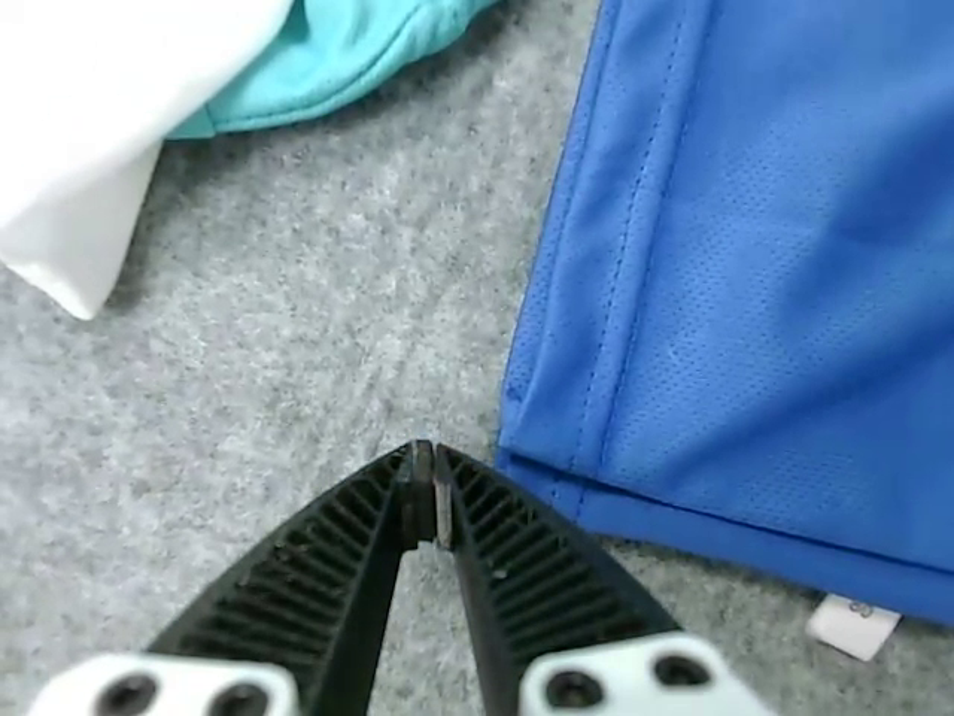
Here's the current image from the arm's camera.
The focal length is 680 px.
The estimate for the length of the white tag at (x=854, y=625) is 15 mm.
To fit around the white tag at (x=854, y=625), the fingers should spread 10 mm.
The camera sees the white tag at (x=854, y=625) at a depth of 134 mm.
